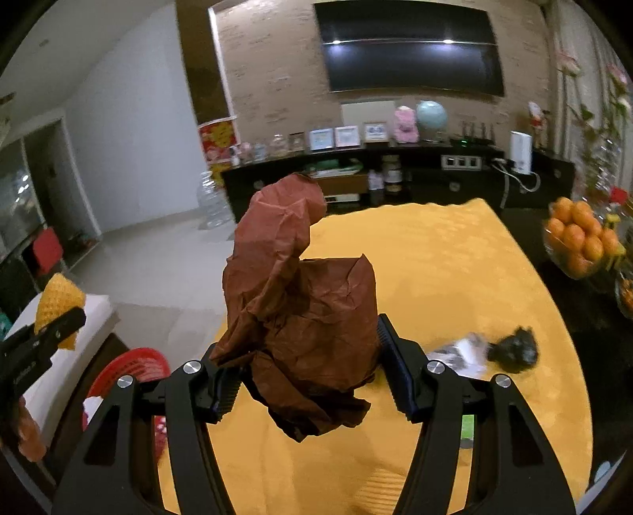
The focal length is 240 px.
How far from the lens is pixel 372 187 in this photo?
57.44 inches

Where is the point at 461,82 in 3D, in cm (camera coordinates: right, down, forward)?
(94.1, -114.7, 103.7)

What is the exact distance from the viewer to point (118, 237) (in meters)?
2.337

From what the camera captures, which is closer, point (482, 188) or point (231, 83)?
point (482, 188)

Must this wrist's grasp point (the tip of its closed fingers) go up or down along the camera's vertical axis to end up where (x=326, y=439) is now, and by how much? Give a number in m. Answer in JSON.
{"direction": "down", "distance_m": 0.137}

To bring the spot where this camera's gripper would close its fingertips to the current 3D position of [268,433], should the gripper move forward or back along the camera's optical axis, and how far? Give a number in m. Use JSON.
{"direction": "forward", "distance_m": 0.074}

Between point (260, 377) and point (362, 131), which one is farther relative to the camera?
point (362, 131)

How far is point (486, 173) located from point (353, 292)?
1393 mm

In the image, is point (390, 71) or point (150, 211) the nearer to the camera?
point (390, 71)

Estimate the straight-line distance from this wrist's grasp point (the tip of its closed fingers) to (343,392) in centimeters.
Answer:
4.6

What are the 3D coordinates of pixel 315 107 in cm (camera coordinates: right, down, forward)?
(0.1, -105.0, 143.8)

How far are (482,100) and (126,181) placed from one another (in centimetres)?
341.2

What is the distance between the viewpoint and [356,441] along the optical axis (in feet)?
0.611

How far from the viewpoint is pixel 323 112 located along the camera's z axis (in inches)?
57.10

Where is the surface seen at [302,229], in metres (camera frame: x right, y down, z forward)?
(-0.005, -0.011, 0.090)

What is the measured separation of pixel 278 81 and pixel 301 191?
176.2cm

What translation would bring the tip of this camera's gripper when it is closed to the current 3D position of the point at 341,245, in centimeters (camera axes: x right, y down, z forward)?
(5.0, -6.8, 35.8)

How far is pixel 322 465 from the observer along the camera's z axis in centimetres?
16.8

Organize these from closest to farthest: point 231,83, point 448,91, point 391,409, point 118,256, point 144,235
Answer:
point 391,409
point 448,91
point 231,83
point 118,256
point 144,235

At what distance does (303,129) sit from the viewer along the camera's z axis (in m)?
1.544

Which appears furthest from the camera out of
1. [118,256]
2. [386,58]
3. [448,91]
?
[118,256]

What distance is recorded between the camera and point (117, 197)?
2159mm

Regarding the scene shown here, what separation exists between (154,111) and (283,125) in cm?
130.2

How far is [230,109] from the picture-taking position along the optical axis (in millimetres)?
1492

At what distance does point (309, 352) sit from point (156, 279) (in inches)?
63.37

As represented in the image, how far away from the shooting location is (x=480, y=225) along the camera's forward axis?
458mm
